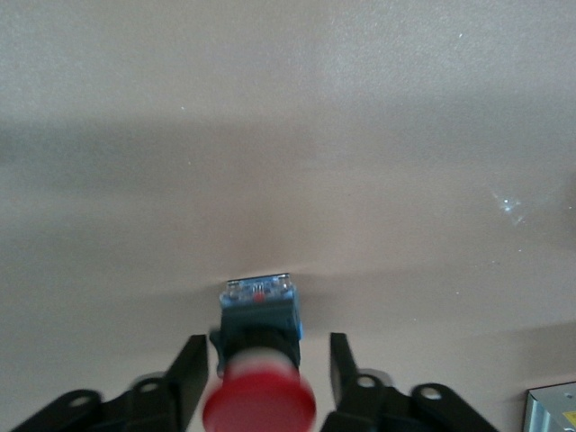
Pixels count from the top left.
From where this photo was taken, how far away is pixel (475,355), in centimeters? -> Maybe 21.6 cm.
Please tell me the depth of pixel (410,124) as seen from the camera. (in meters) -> Somewhere near 0.162 m.
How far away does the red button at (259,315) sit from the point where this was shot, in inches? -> About 6.1 in from the camera.
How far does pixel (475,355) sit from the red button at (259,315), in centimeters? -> It's about 14.9 cm.
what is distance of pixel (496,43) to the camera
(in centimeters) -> Roughly 15.3 cm.
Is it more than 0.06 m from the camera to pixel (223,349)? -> Yes.
